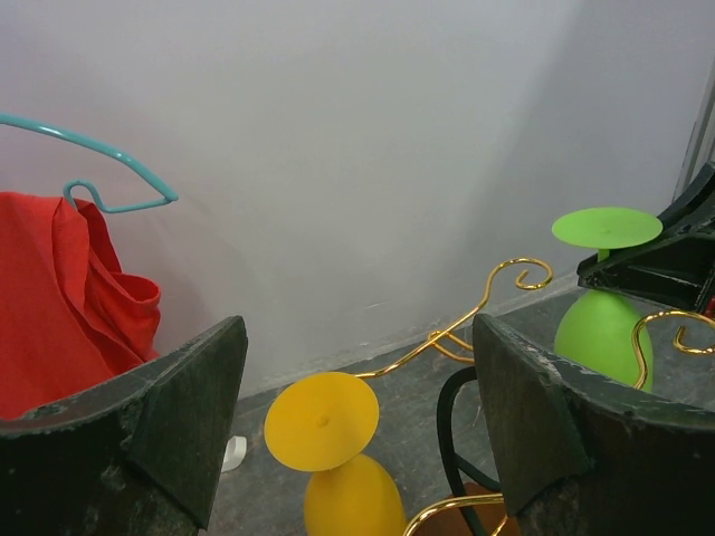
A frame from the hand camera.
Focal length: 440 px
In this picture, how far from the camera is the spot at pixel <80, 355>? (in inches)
14.6
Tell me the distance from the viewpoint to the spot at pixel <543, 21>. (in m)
0.516
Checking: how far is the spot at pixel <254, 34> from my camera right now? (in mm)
426
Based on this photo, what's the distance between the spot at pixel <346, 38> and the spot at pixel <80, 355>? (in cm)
39.7
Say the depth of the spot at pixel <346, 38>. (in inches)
17.9
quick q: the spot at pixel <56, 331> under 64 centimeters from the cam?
Yes
